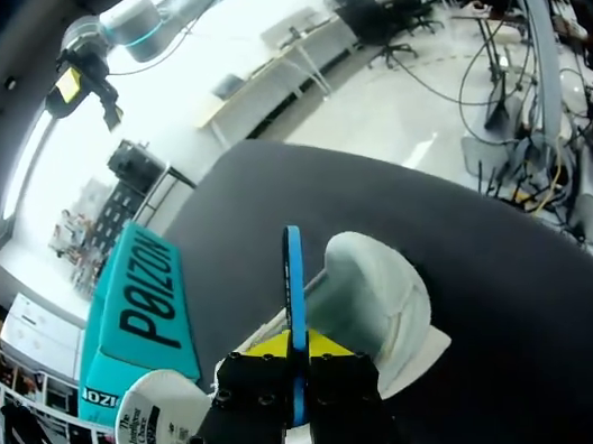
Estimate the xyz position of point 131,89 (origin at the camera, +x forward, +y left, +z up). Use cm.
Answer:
(194.8, 191.0, 160.8)

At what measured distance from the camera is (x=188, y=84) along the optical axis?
2287mm

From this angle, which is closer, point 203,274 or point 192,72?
point 203,274

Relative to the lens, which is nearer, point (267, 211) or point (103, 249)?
point (267, 211)

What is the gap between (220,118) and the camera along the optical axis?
2723 millimetres

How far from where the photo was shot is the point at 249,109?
286.6 centimetres

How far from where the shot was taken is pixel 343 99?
227.4cm

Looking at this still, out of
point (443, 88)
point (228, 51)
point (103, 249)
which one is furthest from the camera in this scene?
point (228, 51)

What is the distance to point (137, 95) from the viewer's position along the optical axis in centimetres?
202.0

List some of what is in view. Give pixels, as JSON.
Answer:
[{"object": "blue insole", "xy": [293, 276]}, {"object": "white shoe", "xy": [384, 303]}]

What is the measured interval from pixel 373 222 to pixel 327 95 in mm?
2796

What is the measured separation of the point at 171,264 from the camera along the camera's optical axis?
1.591 feet

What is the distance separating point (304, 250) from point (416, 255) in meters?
0.136

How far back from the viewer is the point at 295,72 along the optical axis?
2916 millimetres

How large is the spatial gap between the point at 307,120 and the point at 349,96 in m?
0.541

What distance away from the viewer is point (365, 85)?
219.0 centimetres

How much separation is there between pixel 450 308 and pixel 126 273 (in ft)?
1.518

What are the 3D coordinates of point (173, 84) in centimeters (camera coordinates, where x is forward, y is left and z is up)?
(219.5, 145.0, 166.6)
